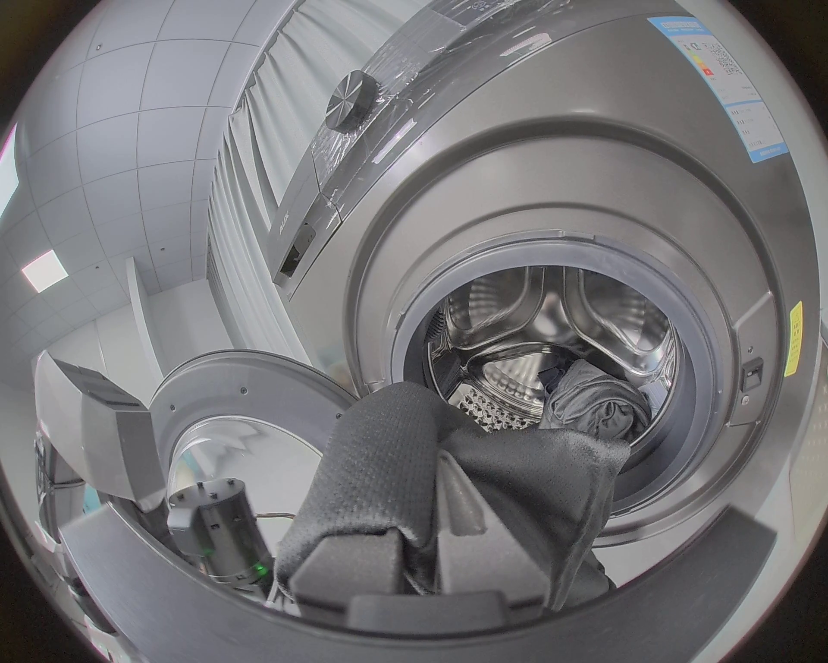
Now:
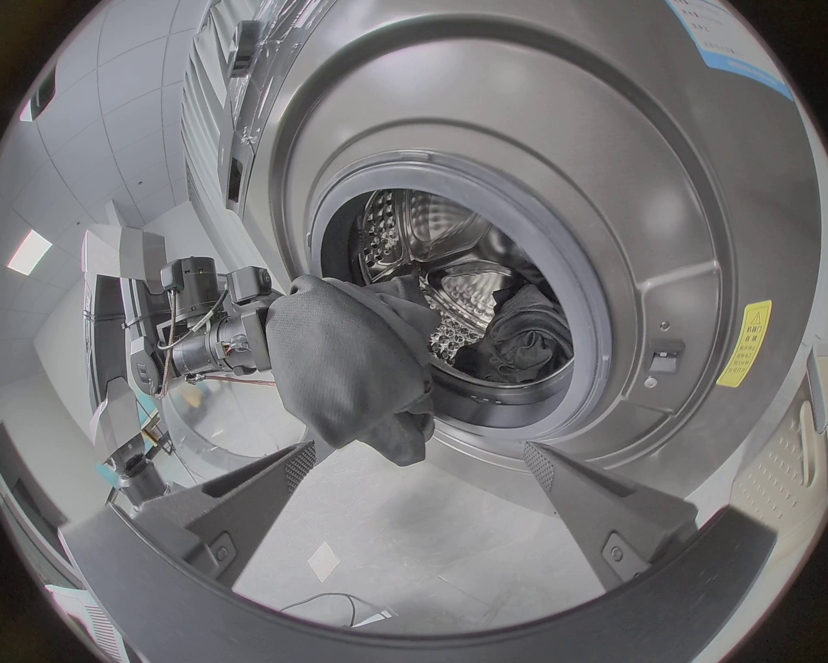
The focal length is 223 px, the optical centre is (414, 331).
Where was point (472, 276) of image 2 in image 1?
[514, 359]
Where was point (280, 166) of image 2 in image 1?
[373, 236]
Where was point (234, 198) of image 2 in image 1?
[288, 272]
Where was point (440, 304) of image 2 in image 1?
[483, 392]
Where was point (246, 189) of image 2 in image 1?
[310, 264]
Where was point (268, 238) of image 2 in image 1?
[322, 320]
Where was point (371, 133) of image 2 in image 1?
[519, 208]
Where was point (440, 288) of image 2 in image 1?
[481, 375]
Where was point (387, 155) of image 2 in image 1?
[540, 232]
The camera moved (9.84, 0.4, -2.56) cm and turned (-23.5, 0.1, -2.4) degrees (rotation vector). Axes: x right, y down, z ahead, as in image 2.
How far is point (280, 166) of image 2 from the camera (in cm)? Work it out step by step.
Same point in image 1: (373, 236)
Lens distortion: too large to triangulate
Depth ≈ 16.8 cm
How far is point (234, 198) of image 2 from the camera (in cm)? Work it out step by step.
Same point in image 1: (288, 272)
Lens distortion: too large to triangulate
Depth ≈ 26.8 cm
